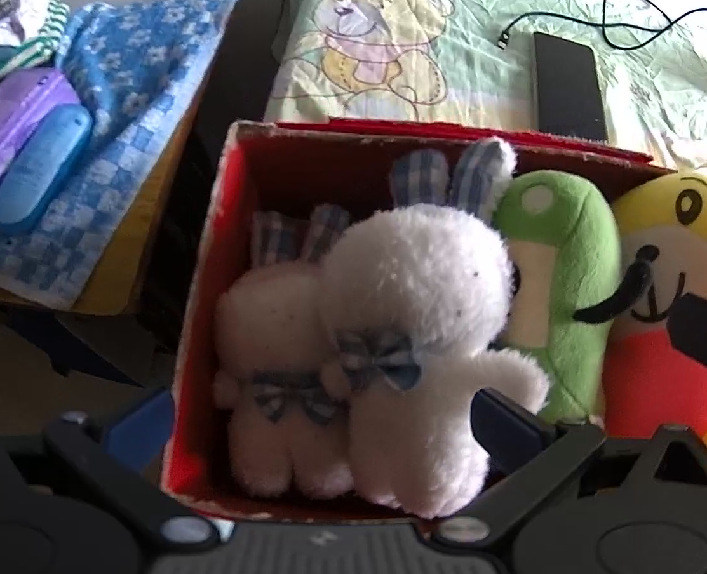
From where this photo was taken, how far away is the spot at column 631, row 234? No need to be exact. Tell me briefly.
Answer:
Roughly 21 cm from the viewpoint.
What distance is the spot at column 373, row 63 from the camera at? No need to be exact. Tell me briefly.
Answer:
Looks like 43 cm.
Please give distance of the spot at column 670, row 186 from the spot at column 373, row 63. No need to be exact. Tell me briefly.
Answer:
My estimate is 32 cm.
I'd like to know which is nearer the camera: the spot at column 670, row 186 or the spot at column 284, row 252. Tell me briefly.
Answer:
It looks like the spot at column 670, row 186 is nearer.
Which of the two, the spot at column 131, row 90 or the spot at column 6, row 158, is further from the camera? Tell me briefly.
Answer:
The spot at column 131, row 90, by depth.
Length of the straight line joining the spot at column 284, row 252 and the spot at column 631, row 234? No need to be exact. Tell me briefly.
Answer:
I'd say 20 cm.
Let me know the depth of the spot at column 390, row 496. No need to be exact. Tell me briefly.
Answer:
About 18 cm from the camera.
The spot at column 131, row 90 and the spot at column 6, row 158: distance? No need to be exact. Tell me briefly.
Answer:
They're about 16 cm apart.
